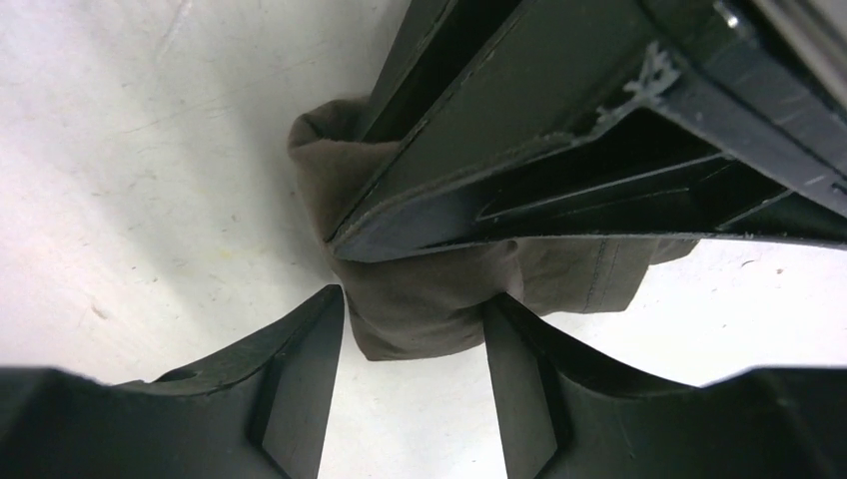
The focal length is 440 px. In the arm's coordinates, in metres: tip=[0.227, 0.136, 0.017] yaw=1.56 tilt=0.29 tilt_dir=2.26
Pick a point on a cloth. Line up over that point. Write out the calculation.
Cloth: at (416, 296)
Spot straight below the gripper: (411, 292)
Gap right in the picture ≈ -0.003 m
Gap up in the picture ≈ 0.021 m
Picture right, in the arm's axes = (cos(yaw), sin(yaw)) = (cos(1.56), sin(1.56)) = (0.011, 1.000)
Picture up, in the arm's axes = (-sin(yaw), cos(yaw)) = (-1.000, 0.011)
Move = gap right · picture right + gap up · picture up = -0.003 · (0.011, 1.000) + 0.021 · (-1.000, 0.011) = (-0.021, -0.003) m
New position = tip + move = (0.227, 0.136) + (-0.021, -0.003) = (0.206, 0.133) m
Length of the move = √((-0.021)² + (-0.003)²) = 0.021 m
Already lined up (within 0.02 m)? 0.021 ≥ 0.02, so no
